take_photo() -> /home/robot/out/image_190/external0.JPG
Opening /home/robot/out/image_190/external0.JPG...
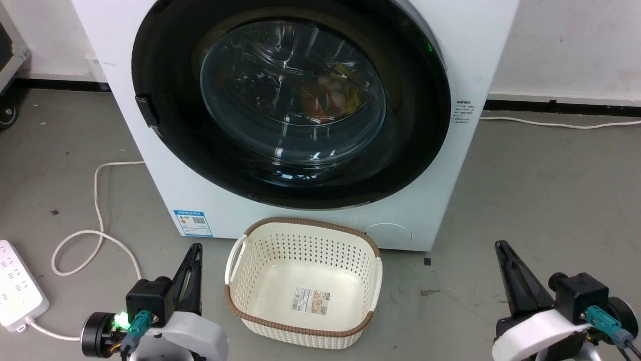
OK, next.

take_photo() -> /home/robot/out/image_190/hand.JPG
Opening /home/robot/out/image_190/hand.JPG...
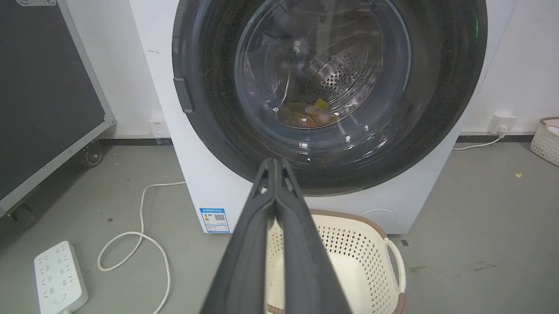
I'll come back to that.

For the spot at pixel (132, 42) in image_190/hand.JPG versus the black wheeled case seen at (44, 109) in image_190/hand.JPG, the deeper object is the spot at pixel (132, 42) in image_190/hand.JPG.
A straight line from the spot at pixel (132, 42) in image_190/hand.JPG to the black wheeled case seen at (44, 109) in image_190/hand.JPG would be 40.9 cm long.
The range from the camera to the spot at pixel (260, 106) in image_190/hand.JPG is 44.7 cm.
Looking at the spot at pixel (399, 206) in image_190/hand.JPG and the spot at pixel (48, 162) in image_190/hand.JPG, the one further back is the spot at pixel (48, 162) in image_190/hand.JPG.
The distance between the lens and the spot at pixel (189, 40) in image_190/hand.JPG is 32.9 cm.
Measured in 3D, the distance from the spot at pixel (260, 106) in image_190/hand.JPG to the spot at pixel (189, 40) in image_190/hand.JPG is 17.6 cm.
